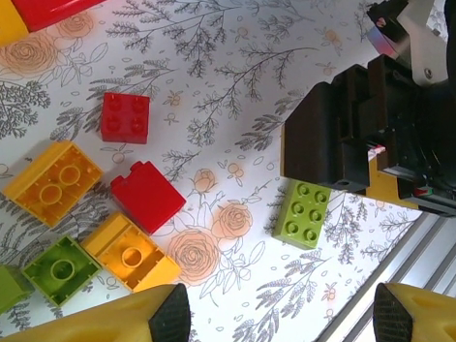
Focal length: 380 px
Suppose the red four-stud brick near (x=124, y=116) stays put and the yellow-orange brick near (x=52, y=182) gets nudged away from it. Seen from the camera, does the yellow-orange brick near (x=52, y=182) slide left or right? left
Is the right half of the image free of the green square brick near (x=61, y=269)? yes
Pushing the yellow-orange brick near (x=52, y=182) rightward: does that bring it nearer the image centre? yes
